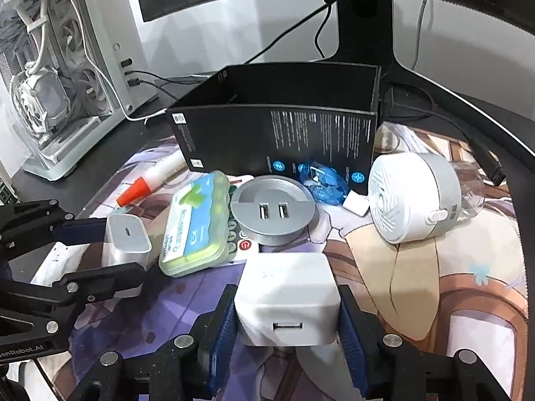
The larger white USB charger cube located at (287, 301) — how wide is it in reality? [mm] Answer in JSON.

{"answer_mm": 45}

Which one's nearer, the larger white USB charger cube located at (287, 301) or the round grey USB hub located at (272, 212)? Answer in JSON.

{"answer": "larger white USB charger cube"}

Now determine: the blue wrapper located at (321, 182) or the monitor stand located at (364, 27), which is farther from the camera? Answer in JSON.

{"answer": "monitor stand"}

